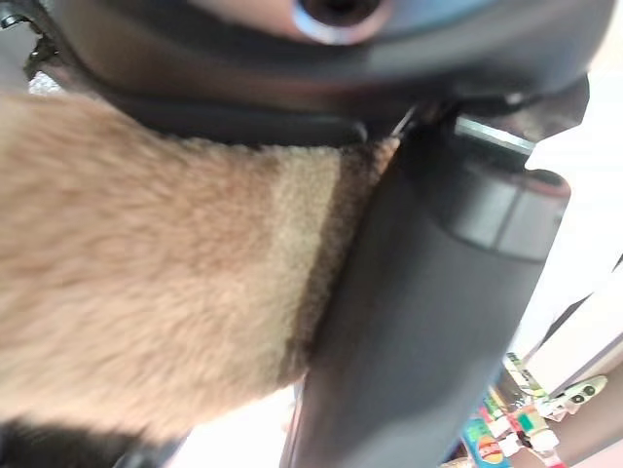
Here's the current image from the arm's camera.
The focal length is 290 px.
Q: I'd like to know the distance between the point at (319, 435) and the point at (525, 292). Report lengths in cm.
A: I get 5.9 cm.
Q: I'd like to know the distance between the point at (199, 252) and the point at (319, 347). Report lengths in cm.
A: I get 4.1 cm.
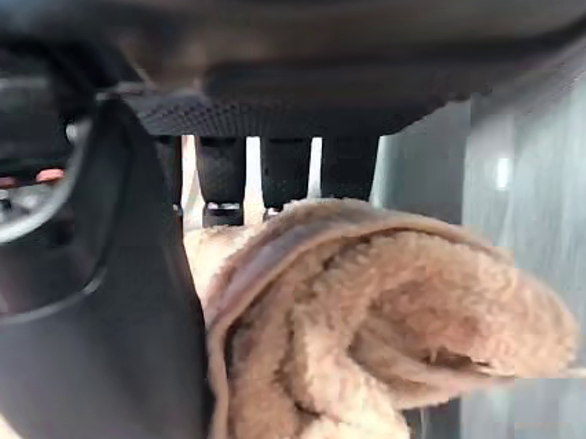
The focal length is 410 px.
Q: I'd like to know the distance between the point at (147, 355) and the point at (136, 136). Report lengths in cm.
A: I get 3.6 cm.
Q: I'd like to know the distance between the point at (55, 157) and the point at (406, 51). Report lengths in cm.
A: I get 4.8 cm.
